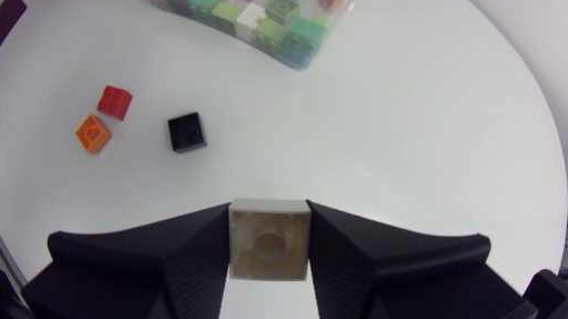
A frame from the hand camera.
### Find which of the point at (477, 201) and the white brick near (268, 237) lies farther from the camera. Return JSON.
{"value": "point at (477, 201)"}

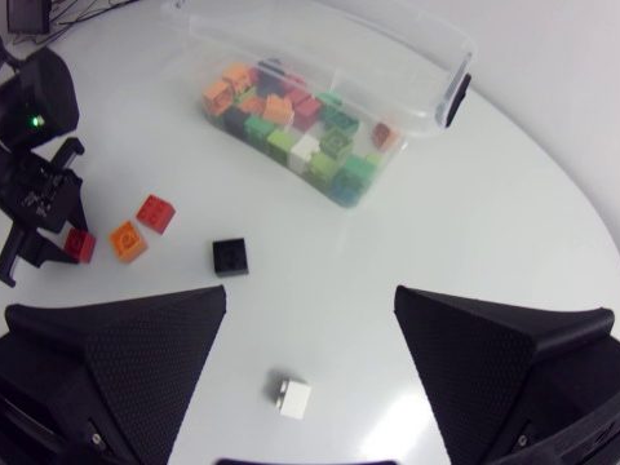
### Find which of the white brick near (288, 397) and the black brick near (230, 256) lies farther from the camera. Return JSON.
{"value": "black brick"}

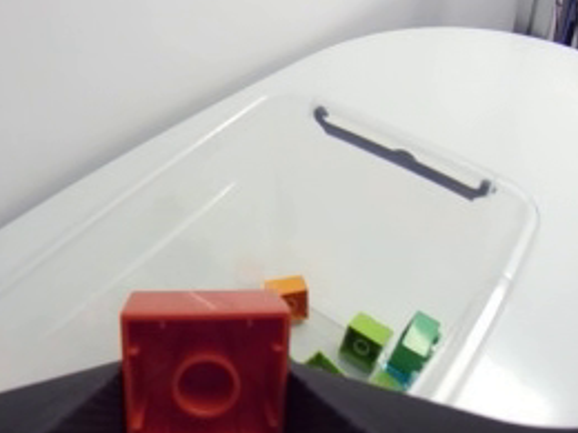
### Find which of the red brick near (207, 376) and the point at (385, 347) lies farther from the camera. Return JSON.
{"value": "point at (385, 347)"}

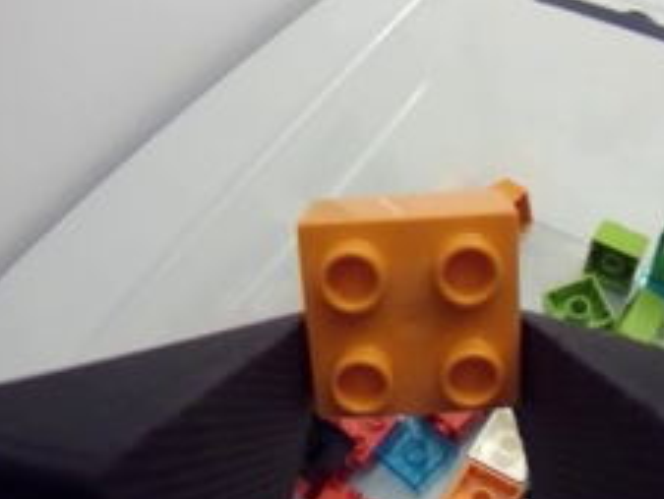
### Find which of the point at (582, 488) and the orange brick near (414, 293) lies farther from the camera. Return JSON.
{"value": "orange brick near (414, 293)"}

